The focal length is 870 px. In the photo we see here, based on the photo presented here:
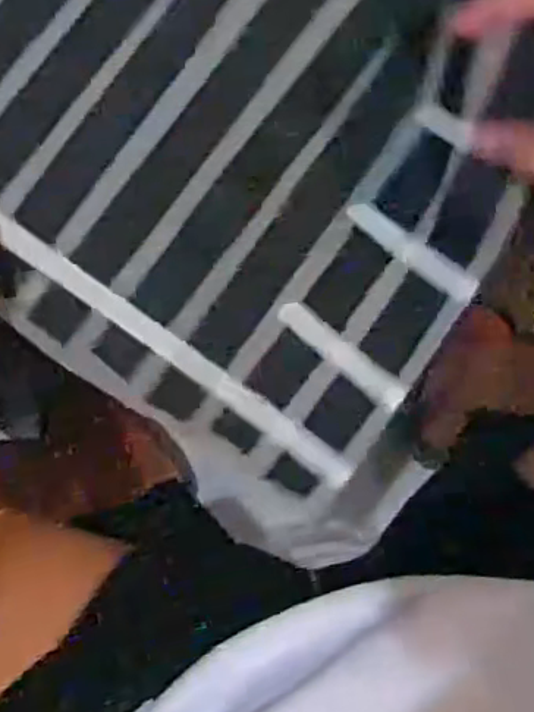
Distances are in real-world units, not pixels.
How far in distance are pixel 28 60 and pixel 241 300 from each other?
164 millimetres

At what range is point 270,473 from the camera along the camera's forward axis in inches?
17.68

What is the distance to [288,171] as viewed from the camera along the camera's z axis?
454 mm

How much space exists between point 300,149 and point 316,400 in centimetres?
13.2

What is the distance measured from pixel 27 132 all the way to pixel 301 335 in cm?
17.4

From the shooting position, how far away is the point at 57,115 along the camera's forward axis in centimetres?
44.7

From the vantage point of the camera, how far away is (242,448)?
447 mm

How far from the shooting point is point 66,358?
43.8cm

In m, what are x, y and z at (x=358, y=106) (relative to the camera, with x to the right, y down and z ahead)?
(0.048, -0.131, 0.450)

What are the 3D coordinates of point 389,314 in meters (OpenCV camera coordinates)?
(0.063, -0.022, 0.446)

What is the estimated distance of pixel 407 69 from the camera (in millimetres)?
443

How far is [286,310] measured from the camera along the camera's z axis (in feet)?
1.481

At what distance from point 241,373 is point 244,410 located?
0.74 inches

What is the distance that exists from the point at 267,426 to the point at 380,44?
20.5cm

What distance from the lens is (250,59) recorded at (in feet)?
1.498

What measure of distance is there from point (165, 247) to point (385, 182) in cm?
11.9

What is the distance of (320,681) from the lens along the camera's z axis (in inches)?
16.01

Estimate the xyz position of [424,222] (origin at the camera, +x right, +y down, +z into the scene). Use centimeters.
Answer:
(8.1, -6.9, 44.2)

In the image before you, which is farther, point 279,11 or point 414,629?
point 279,11
